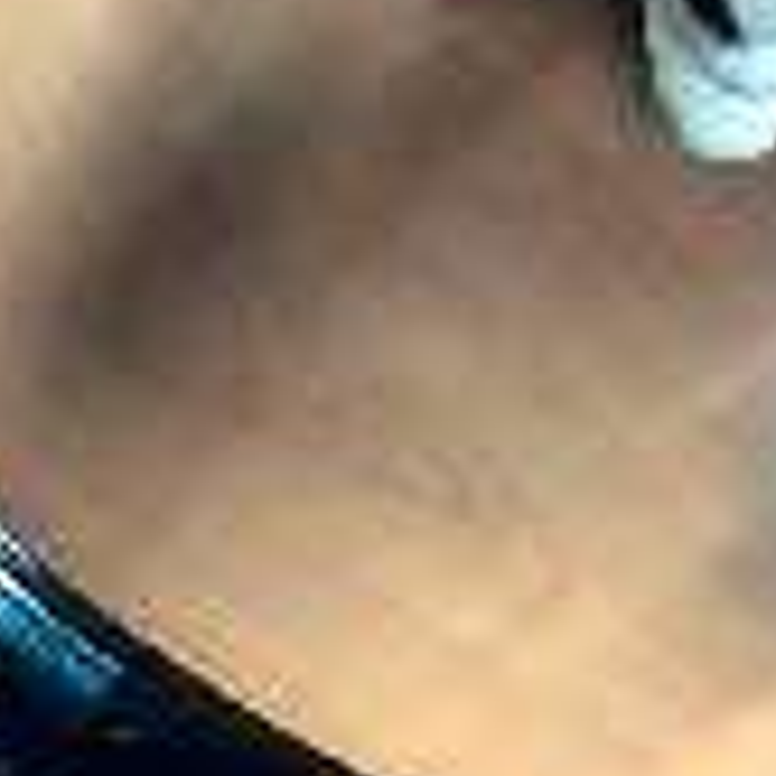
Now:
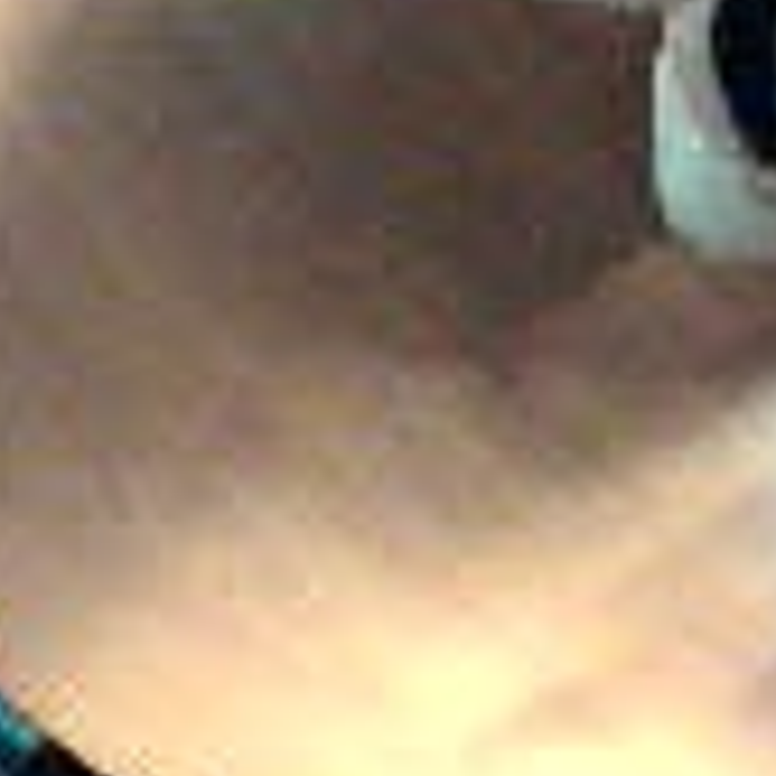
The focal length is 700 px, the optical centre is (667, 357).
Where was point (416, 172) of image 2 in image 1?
[464, 125]
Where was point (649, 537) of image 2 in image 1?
[656, 425]
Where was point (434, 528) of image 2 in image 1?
[476, 427]
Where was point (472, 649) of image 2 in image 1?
[506, 545]
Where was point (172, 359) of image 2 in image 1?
[254, 293]
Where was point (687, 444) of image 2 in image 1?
[692, 348]
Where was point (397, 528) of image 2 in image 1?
[444, 430]
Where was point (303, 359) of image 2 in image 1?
[369, 284]
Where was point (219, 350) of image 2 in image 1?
[296, 281]
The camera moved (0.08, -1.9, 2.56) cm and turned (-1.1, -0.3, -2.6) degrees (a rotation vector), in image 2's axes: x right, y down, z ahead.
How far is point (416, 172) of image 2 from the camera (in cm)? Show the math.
Match in image 1: (464, 125)
Lens distortion: too large to triangulate
Estimated depth ≈ 8.8 cm
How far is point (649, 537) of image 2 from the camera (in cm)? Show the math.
Match in image 1: (656, 425)
Lens distortion: small
Corrected for the turn = (656, 425) rotated by (1.1, 0.3, 2.6) degrees = (657, 411)
Disparity in y = 411 − 537 = -126 px
Pixels from centre = 411 − 357 = 54 px
Depth = (focal length × move down − pixels from centre × move ahead) / disparity = (700 × (-1.9) − 54 × 2.56) / (-126) = (-1330 − 138.24) / (-126) = -1468.24 / (-126) = 11.7 cm
